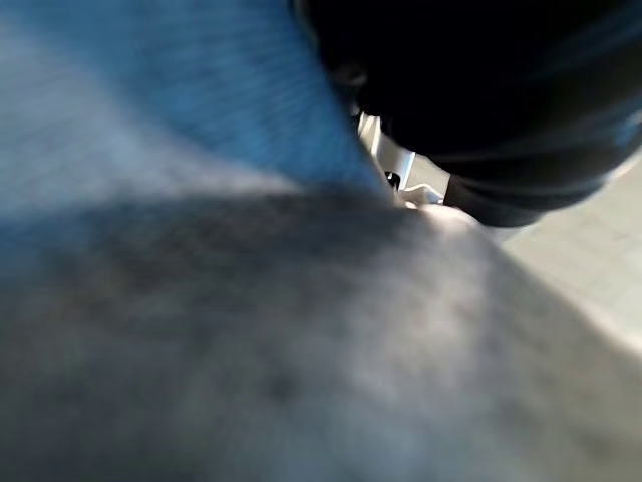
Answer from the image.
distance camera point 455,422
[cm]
7.2 cm

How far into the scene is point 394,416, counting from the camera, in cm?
6.9 cm

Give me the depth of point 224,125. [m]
0.046 m

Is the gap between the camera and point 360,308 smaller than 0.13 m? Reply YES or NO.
YES

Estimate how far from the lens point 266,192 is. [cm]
7.3 cm

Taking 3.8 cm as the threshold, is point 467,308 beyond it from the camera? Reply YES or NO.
YES

